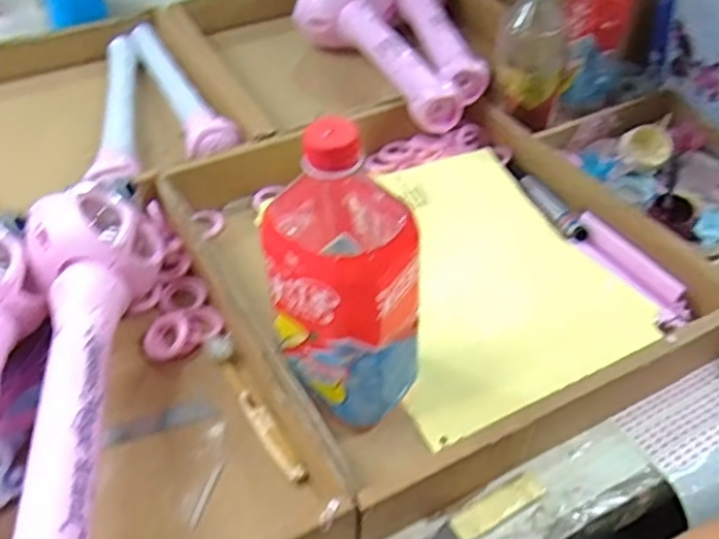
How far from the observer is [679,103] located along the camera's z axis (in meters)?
0.740

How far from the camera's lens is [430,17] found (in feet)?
2.680

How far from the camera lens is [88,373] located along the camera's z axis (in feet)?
1.385

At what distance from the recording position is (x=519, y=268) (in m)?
0.616

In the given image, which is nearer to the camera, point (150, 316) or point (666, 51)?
point (150, 316)

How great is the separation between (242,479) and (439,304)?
0.226 m

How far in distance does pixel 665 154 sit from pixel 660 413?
0.306 meters

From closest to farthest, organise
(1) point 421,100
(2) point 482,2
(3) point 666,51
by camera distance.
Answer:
(1) point 421,100
(3) point 666,51
(2) point 482,2

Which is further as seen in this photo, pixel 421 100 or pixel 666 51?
pixel 666 51

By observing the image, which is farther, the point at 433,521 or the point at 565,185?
the point at 565,185

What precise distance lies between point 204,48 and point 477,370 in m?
0.499

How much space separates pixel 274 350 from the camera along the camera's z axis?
0.480 meters

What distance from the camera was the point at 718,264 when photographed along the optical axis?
2.013ft

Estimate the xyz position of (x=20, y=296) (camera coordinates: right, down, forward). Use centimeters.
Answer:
(-24.5, 2.0, 49.6)

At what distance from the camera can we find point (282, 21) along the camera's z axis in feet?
2.864

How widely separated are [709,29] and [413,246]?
463 mm

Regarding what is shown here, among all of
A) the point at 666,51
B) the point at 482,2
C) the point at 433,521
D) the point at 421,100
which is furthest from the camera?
the point at 482,2

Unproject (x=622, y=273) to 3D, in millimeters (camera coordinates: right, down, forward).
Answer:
(222, 3, 594)

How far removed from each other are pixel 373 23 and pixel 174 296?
1.358 ft

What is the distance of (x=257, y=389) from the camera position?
50.4cm

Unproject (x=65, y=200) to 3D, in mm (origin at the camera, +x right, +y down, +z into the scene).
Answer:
(-218, -51, 510)

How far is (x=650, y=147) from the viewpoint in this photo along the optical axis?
715 millimetres

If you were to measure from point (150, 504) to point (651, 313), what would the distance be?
40.6cm
